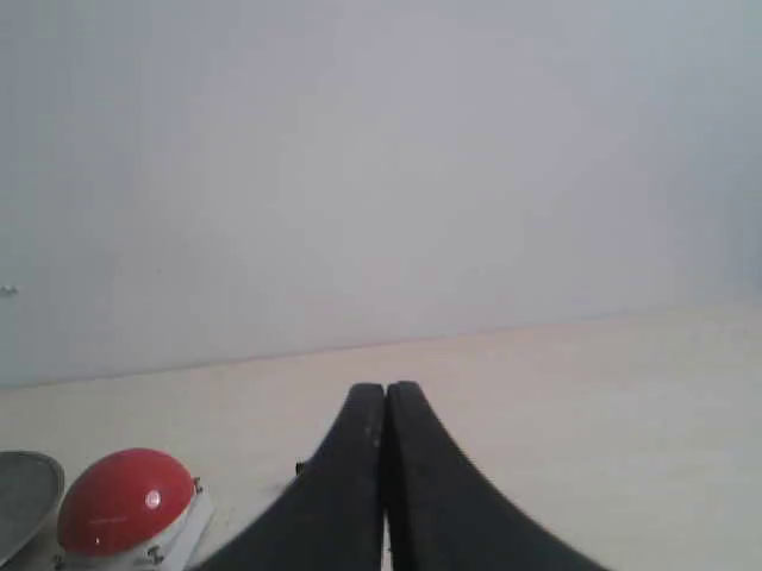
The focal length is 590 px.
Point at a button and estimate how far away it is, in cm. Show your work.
Pixel: (125, 503)
Opposite edges: (60, 509), (212, 509)
Span in pixels = 212 - 60 = 152 px
True span ≈ 10.4 cm
Depth = focal length · true span / span in pixels = 590 · 10.4 / 152 = 40.4 cm
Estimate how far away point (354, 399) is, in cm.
10.7
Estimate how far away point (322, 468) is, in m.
0.084
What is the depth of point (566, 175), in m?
0.647
